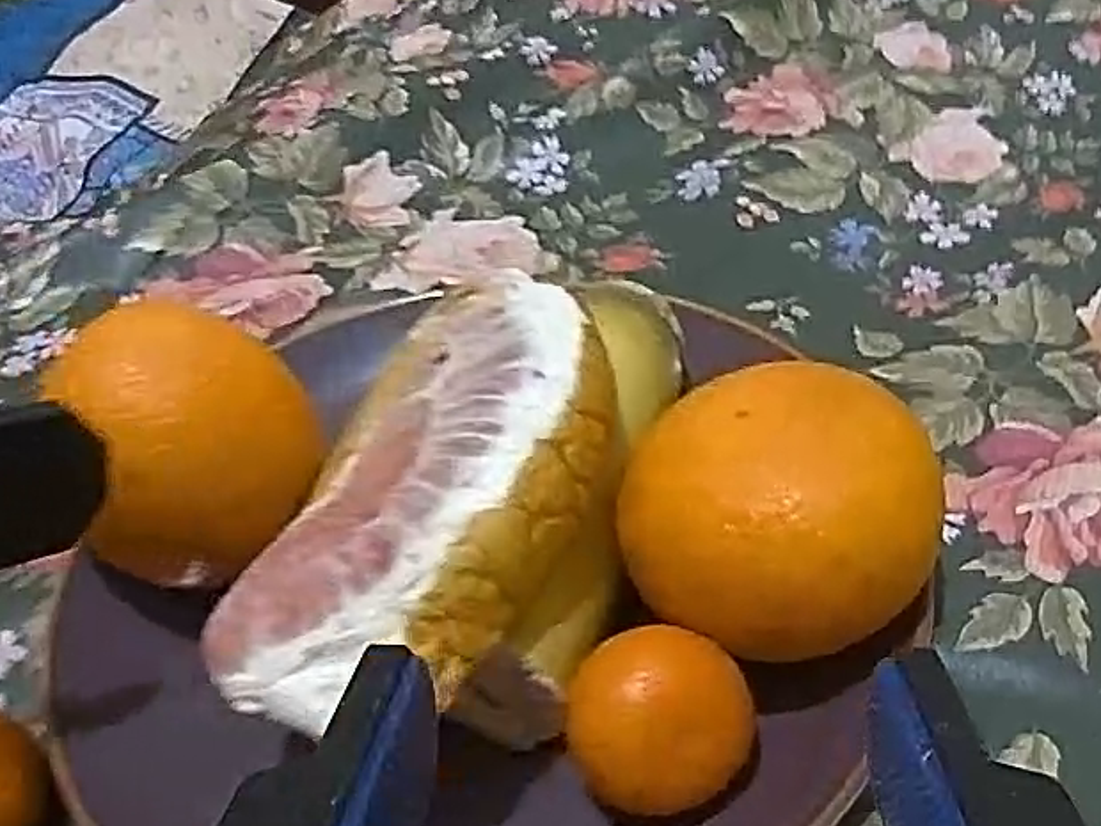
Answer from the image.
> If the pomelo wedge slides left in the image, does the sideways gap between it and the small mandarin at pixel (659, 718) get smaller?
No.
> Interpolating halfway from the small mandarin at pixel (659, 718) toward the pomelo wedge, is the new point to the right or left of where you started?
Left.
